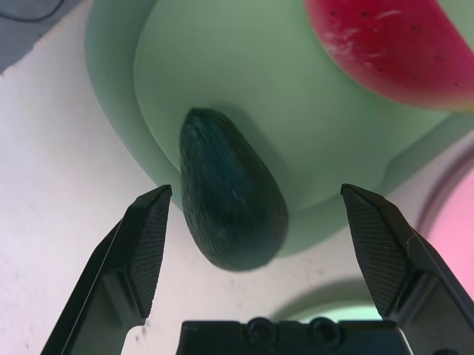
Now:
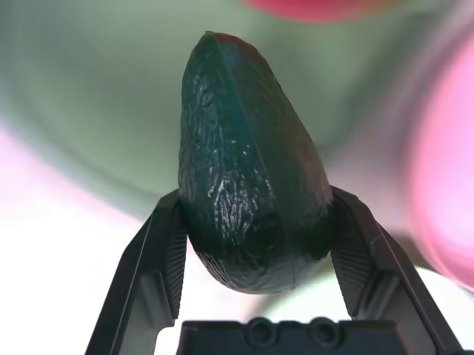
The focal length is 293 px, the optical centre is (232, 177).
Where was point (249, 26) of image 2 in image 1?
[326, 84]
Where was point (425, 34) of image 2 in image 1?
[458, 127]
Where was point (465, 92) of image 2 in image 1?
out of view
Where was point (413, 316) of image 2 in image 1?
on the gripper
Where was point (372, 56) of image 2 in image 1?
[414, 134]
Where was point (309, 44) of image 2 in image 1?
[369, 111]
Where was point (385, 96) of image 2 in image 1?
[415, 168]
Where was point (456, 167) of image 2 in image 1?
[456, 238]
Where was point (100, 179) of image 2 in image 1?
[157, 180]
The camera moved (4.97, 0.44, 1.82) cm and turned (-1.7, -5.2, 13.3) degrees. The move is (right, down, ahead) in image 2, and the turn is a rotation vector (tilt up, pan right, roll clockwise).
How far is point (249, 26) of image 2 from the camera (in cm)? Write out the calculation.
Same point in image 1: (326, 84)
Lens distortion: small
Without the rotation = (326, 84) rotated by (1.7, 5.2, -13.3) degrees = (331, 48)
Parallax in x = 331 - 249 = 82 px
Pixels from centre = 331 - 232 = 99 px
Depth = (focal length * move right - pixels from centre * move ahead) / parallax = (293 * 4.97 - 99 * 1.82) / 82 = (1456.21 - 180.18) / 82 = 1276.03 / 82 = 15.6 cm
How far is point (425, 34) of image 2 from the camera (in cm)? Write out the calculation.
Same point in image 1: (458, 127)
Lens distortion: small
Without the rotation = (458, 127) rotated by (1.7, 5.2, -13.3) degrees = (485, 55)
Parallax in x = 485 - 425 = 60 px
Pixels from centre = 485 - 232 = 253 px
Depth = (focal length * move right - pixels from centre * move ahead) / parallax = (293 * 4.97 - 253 * 1.82) / 60 = (1456.21 - 460.46) / 60 = 995.75 / 60 = 16.6 cm
